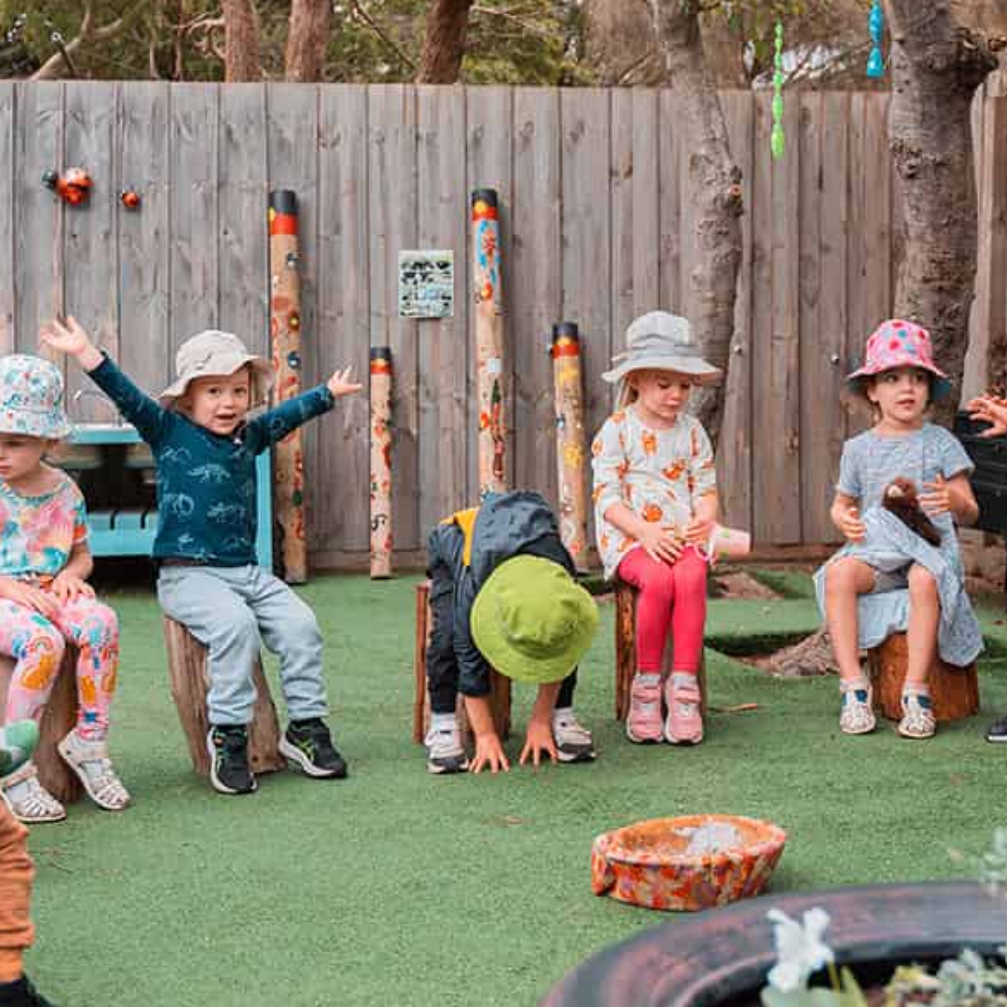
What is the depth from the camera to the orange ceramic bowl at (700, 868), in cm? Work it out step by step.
Edges: (590, 860), (780, 860)
True size across the line of sight ≈ 38.9 cm
Size in the image = 780 − 590 = 190 px
Focal length ≈ 2030 px
Distance from the camera = focal length × true size / size in the image = 2030 × 38.9 / 190 = 415.6 cm
